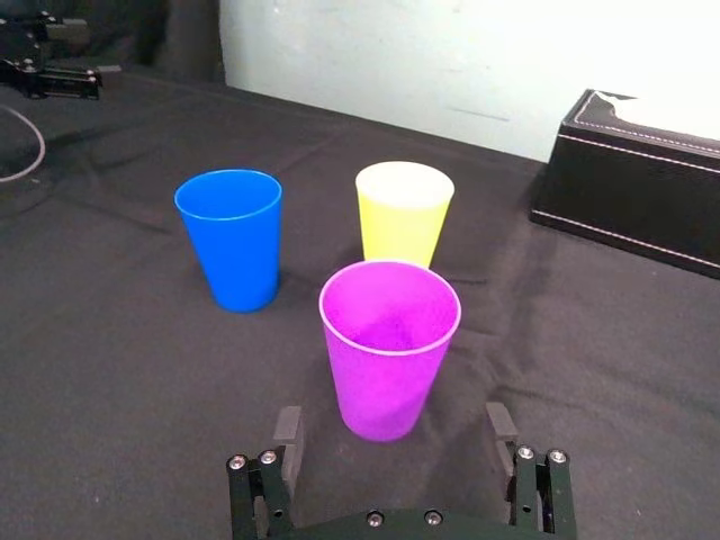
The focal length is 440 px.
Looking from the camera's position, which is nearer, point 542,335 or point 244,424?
point 244,424

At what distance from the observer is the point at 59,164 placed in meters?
0.47

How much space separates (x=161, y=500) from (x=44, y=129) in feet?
1.74

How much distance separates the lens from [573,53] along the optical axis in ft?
2.23

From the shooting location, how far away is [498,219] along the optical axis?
16.64 inches

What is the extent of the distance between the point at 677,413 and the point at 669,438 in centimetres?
2.1

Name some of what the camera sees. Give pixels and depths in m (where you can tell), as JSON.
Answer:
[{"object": "blue cup", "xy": [232, 236], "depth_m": 0.258}, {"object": "lime cup", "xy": [403, 212], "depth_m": 0.268}, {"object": "purple cup", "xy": [392, 348]}]

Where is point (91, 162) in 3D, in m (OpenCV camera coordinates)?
(-0.297, -0.125, 0.478)

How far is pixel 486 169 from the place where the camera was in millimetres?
508

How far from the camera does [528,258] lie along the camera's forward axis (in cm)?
37.6

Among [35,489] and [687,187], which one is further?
[687,187]

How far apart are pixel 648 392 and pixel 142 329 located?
0.33 meters

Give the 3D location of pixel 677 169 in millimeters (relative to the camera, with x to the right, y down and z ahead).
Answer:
(240, -83, 336)

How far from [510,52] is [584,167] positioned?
45.2 cm

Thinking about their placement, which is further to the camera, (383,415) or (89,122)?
(89,122)

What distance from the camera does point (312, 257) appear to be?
363 mm

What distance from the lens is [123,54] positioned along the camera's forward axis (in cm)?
82.4

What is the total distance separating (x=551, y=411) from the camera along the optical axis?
0.842ft
